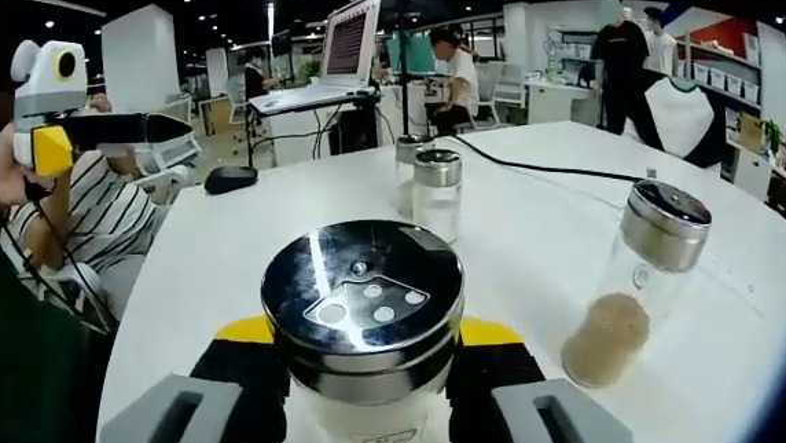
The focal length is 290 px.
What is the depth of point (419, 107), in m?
2.178
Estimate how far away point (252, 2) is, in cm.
424.2
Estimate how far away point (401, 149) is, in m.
0.314
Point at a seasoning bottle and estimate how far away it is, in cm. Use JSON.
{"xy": [436, 168], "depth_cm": 24.4}
